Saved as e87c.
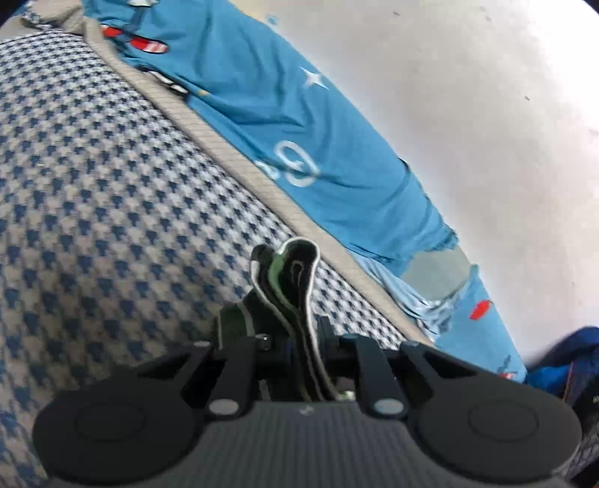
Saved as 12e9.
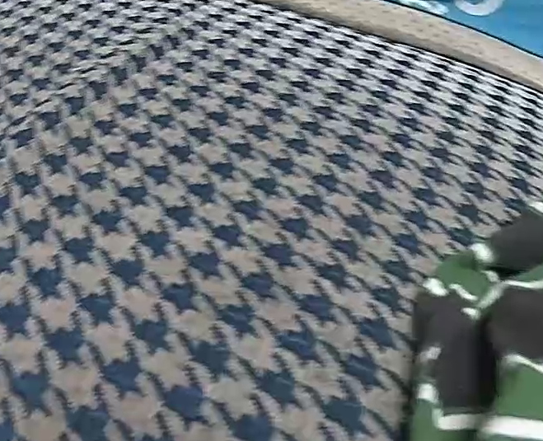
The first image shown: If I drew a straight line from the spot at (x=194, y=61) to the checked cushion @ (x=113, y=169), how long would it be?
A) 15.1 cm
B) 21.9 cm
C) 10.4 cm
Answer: B
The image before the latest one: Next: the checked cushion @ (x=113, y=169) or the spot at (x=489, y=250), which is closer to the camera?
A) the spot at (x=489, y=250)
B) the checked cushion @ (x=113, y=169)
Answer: B
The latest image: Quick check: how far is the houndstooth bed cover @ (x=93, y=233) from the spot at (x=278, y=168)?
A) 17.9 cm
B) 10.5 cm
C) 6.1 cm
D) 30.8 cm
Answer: B
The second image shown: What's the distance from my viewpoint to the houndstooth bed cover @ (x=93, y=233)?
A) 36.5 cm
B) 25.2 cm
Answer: B
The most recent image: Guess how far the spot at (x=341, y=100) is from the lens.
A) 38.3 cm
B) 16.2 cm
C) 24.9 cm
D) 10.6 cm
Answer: A
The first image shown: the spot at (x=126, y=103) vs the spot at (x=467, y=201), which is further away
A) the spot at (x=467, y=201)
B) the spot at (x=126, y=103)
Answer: A
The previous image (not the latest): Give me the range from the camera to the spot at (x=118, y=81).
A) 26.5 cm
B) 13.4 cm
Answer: A
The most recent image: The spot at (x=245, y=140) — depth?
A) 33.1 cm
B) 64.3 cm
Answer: A
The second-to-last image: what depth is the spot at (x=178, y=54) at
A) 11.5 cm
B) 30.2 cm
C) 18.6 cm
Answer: B
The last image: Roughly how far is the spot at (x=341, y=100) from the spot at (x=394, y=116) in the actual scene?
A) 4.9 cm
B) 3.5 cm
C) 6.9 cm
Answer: B
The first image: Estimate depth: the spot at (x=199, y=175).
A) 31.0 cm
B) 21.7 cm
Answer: A
